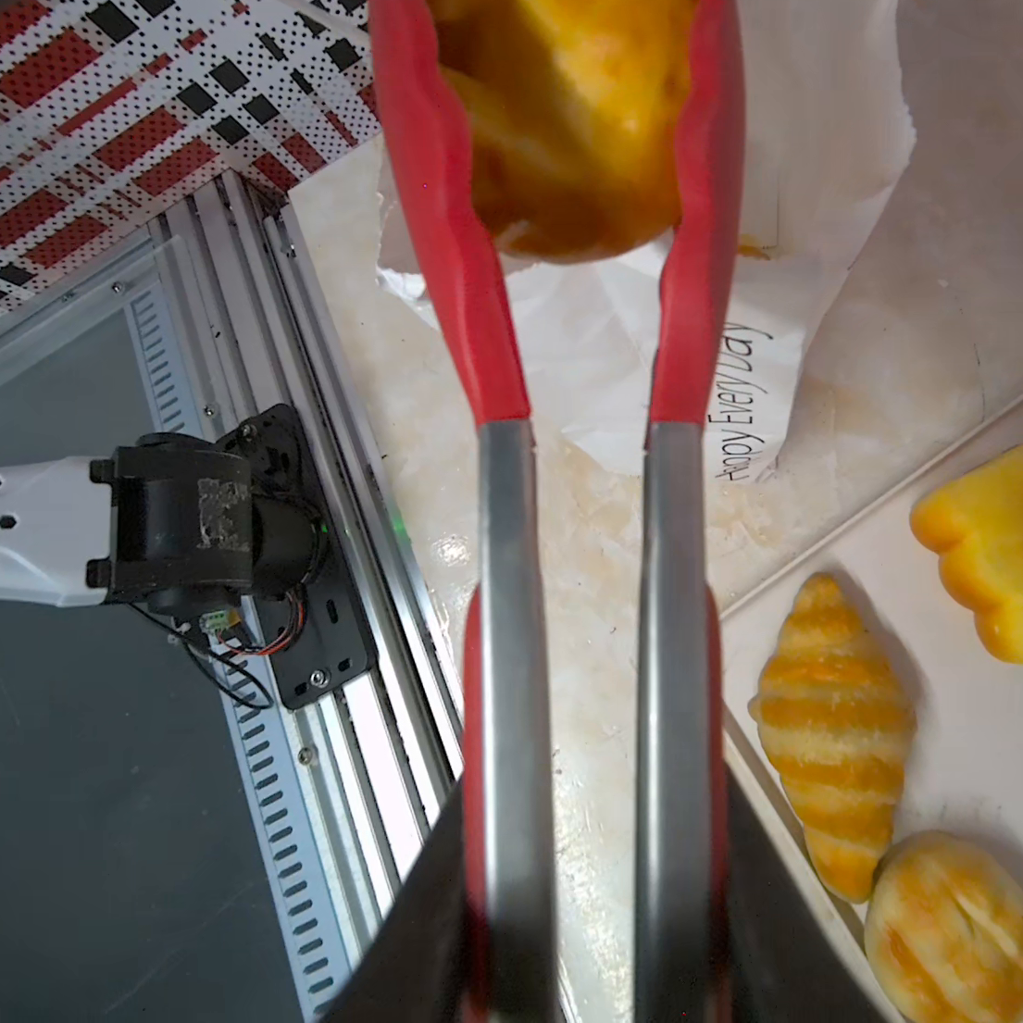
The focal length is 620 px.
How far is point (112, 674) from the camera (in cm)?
46.3
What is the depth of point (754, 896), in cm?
7.0
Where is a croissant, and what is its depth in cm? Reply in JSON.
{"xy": [832, 712], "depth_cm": 31.5}
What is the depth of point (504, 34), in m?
0.091
